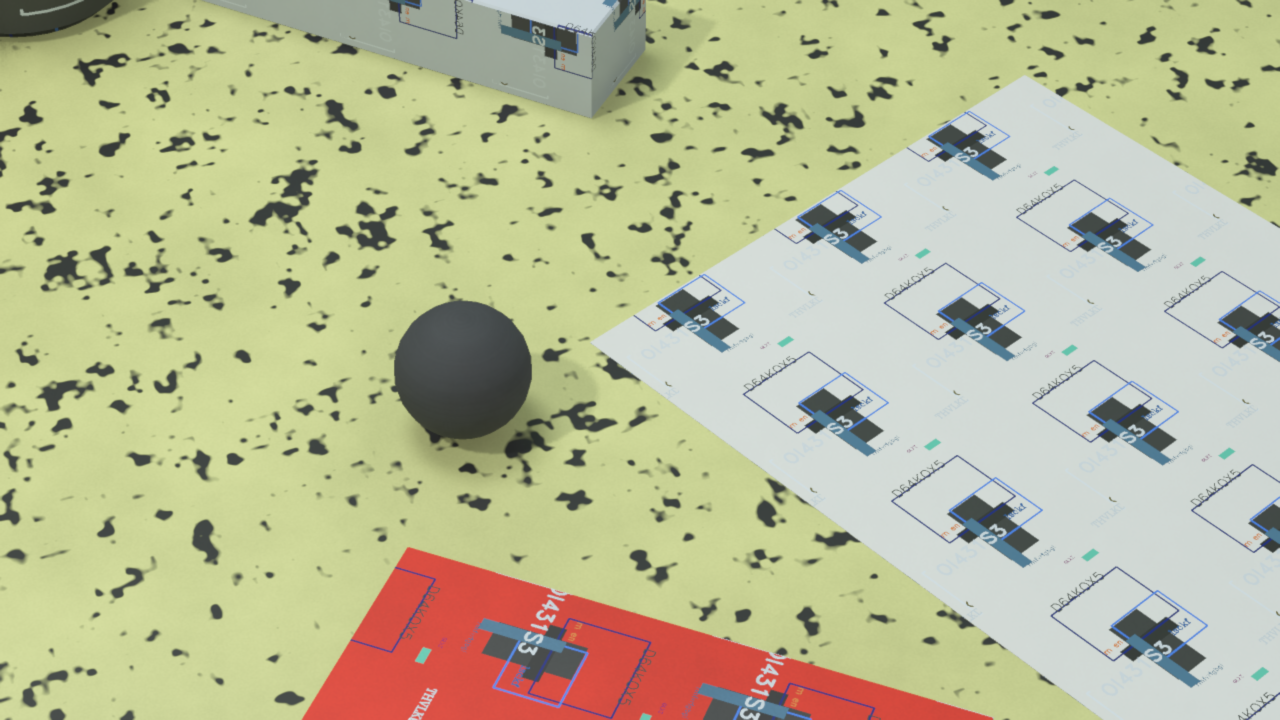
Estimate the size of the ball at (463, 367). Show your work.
Actual size ≈ 4.2 cm
Endpoints: (463, 301), (463, 438)
Size in pixels = 438 - 301 = 137 px
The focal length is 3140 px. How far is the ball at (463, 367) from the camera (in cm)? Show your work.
Distance from the camera = focal length × actual size / size in pixels = 3140 × 4.2 / 137 = 96.3 cm
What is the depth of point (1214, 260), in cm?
104.4
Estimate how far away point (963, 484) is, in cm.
96.5
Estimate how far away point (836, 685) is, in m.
0.878
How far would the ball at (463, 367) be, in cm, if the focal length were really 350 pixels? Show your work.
Distance from the camera = focal length × actual size / size in pixels = 350 × 4.2 / 137 = 10.7 cm
